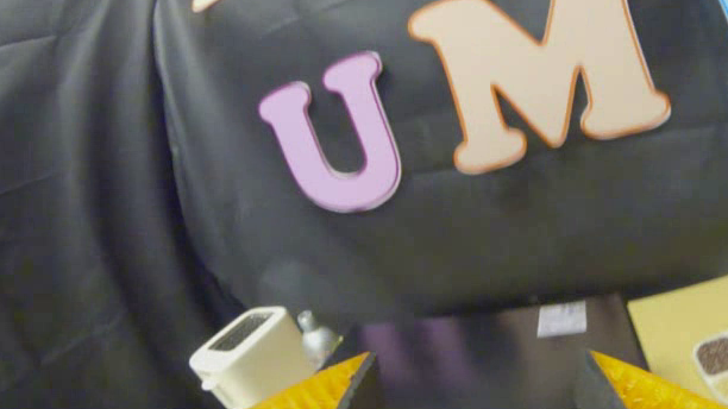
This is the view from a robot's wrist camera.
Q: From where this photo was taken, how far away is the point at (671,8)?
A: 14.9 inches
Q: Estimate the distance from the camera to the point at (204,240).
A: 37.8 inches
Q: How far away does the point at (296,109) sit from the point where this was shot?
A: 29.2 inches
Q: Depth estimate for the point at (482,136), please.
A: 22.9 inches
Q: Compute the depth of the point at (497,50) in camera coordinates.
A: 20.5 inches
Q: What is the distance between the camera and the point at (715,226)?
A: 17.4 inches
Q: Please report the distance between the lens and the point at (695,233).
A: 18.2 inches
